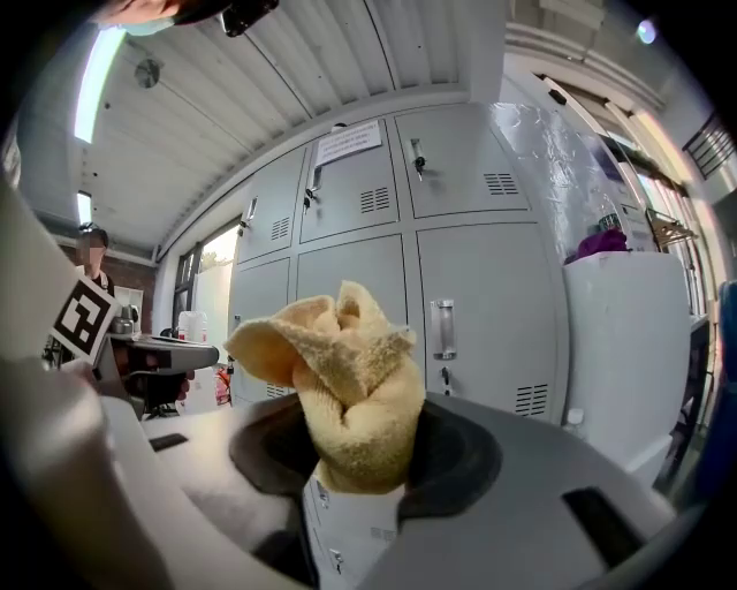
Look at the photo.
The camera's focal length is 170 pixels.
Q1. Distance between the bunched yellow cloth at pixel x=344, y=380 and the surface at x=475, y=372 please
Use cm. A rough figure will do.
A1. ~30 centimeters

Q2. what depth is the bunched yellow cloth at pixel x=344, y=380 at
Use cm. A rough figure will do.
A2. Somewhere near 6 centimeters.

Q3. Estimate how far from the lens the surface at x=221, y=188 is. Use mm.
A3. 1401 millimeters.

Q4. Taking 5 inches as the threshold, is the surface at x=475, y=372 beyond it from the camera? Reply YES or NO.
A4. YES

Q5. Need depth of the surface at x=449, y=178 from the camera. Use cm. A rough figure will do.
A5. About 32 centimeters.

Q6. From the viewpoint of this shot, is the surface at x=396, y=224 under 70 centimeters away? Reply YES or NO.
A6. YES

